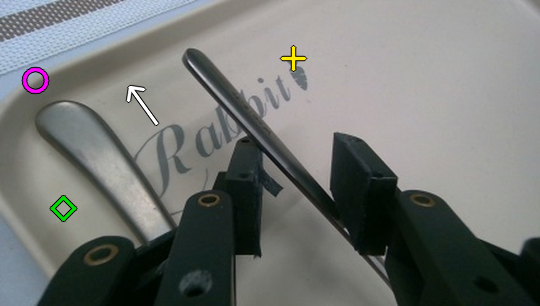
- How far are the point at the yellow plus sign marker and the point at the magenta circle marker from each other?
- Roughly 0.110 m in a straight line.
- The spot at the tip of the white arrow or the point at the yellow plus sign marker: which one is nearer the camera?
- Should be the spot at the tip of the white arrow.
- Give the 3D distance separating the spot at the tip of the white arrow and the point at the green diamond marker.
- Roughly 0.053 m.
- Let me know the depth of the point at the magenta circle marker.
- Around 0.095 m.
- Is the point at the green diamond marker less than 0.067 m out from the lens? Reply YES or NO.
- NO
